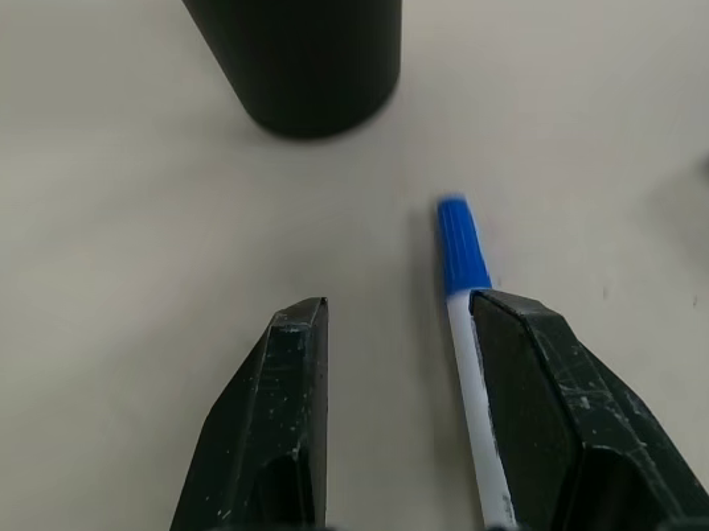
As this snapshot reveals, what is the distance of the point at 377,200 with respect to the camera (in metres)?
0.174

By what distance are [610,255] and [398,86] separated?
96 millimetres

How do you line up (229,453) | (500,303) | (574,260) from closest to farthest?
(229,453) < (500,303) < (574,260)

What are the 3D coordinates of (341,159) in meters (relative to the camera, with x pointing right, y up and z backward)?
(-0.005, 0.038, -0.183)

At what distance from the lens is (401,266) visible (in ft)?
0.535

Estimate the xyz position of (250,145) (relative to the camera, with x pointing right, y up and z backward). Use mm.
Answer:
(-38, 44, -190)

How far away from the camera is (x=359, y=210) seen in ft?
0.569

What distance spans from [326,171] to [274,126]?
0.083 ft

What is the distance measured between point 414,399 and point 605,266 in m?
0.070

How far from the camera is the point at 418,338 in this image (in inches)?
6.02

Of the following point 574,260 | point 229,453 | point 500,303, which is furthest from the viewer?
point 574,260

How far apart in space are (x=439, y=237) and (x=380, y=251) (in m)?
0.019

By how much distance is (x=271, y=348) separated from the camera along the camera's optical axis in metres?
0.077

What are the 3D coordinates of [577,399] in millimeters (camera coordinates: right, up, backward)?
(28, -17, -66)

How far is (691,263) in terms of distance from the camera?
154 millimetres

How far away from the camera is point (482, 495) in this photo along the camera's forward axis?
129 millimetres

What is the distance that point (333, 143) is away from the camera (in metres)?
0.186

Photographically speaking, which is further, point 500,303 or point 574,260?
point 574,260

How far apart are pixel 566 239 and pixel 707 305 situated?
0.042 m

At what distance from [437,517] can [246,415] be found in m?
0.087

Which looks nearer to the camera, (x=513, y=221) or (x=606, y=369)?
(x=606, y=369)

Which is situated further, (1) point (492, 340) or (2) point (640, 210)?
(2) point (640, 210)

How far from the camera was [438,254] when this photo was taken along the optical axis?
0.535 feet
